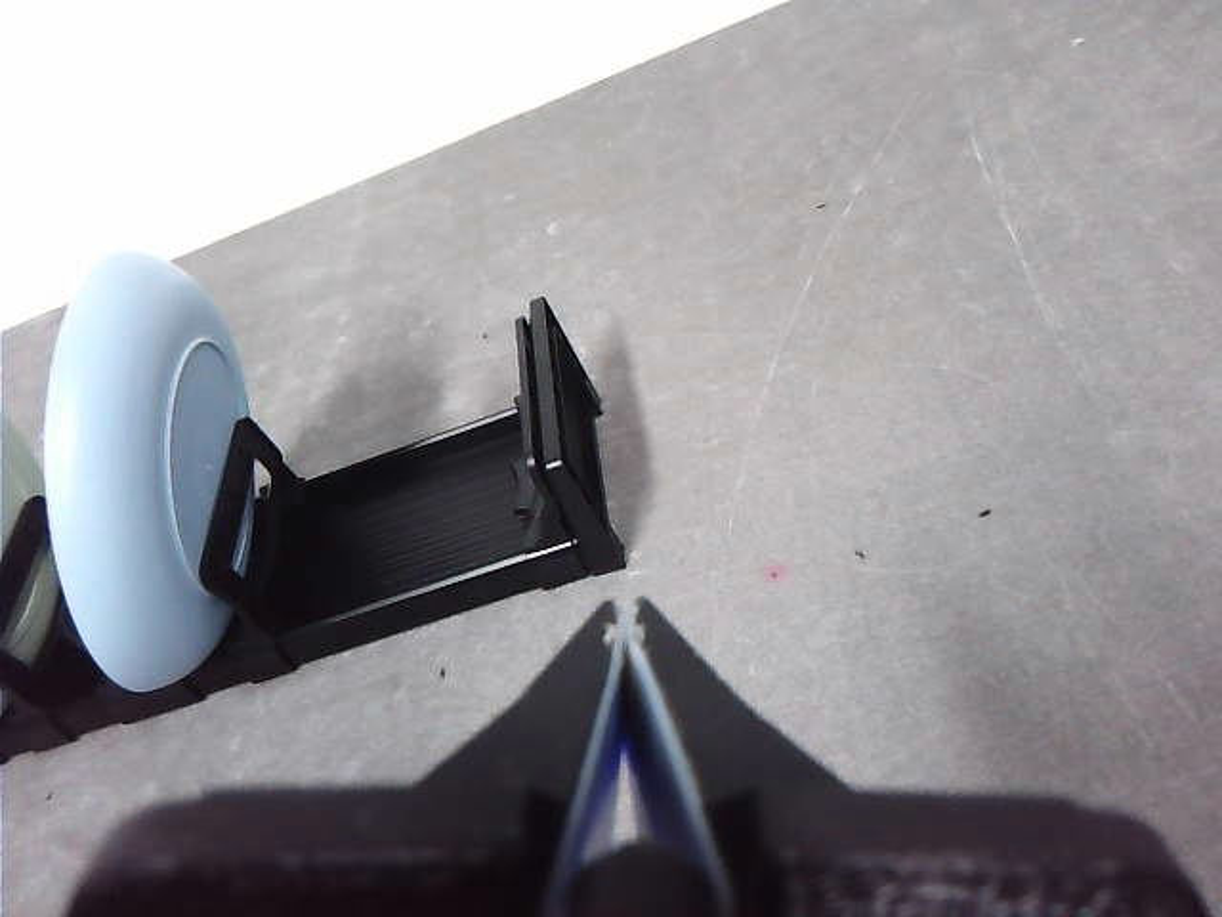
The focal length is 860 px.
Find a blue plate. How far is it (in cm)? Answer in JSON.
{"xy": [136, 470], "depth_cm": 32.7}
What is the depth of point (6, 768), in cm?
44.9
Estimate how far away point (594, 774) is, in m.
0.092
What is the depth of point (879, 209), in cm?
50.5
